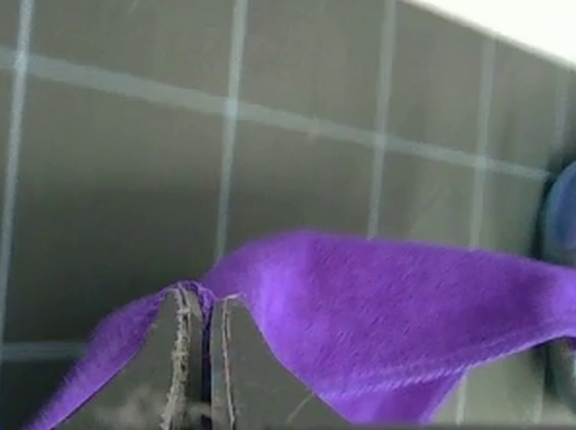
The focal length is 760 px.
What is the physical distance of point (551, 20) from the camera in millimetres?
533

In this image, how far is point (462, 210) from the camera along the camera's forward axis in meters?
0.486

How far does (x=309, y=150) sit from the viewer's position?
1.268 feet

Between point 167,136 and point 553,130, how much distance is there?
1.125 feet

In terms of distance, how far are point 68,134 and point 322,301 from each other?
119mm

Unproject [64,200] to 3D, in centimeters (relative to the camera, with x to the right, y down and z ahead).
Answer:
(-8.7, -0.6, 29.0)

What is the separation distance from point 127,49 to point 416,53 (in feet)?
0.650

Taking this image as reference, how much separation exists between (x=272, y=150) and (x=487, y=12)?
203 mm

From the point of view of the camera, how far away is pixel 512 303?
28.9cm

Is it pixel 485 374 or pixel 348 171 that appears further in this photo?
pixel 485 374

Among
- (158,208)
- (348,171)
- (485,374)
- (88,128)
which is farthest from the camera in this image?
(485,374)

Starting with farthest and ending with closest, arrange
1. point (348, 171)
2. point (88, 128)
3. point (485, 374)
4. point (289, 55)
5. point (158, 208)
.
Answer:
point (485, 374)
point (348, 171)
point (289, 55)
point (158, 208)
point (88, 128)

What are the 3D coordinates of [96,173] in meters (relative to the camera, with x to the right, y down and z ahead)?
(-0.077, -0.017, 0.299)

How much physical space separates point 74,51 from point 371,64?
182 mm

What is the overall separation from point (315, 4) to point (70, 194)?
0.167 metres

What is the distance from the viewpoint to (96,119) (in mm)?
298

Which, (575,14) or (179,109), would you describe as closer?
(179,109)

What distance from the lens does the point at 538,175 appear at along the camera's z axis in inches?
21.74

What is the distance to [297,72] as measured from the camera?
1.241 feet

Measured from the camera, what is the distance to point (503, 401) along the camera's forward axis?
53.3 centimetres

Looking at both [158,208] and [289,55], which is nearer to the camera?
[158,208]

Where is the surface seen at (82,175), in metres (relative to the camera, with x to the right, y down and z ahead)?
(-0.081, -0.016, 0.295)

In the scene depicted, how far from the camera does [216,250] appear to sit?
0.346 m
